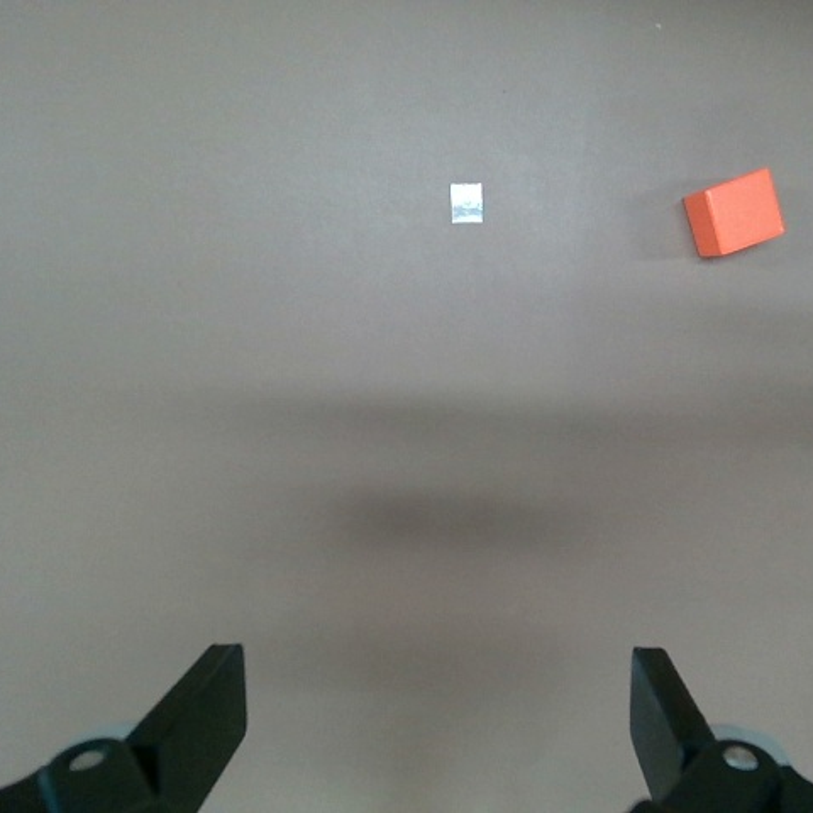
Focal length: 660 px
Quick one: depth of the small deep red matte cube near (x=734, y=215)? 47.6 cm
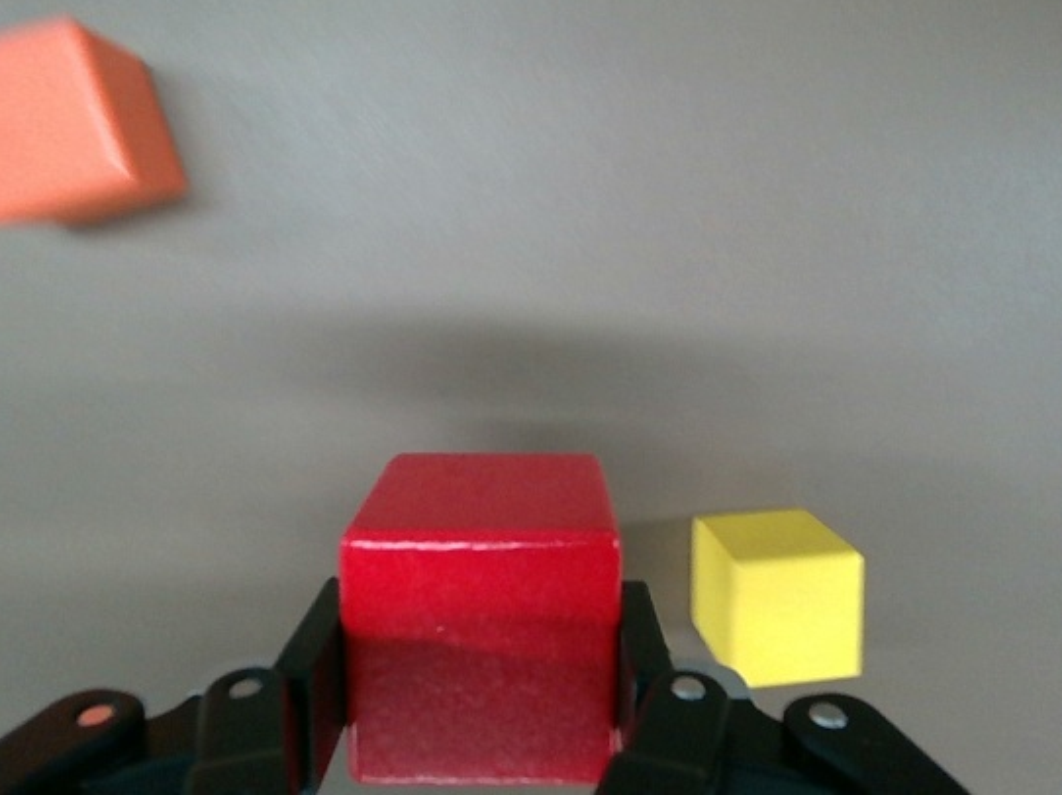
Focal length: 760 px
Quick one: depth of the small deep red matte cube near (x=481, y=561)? 13.5 cm
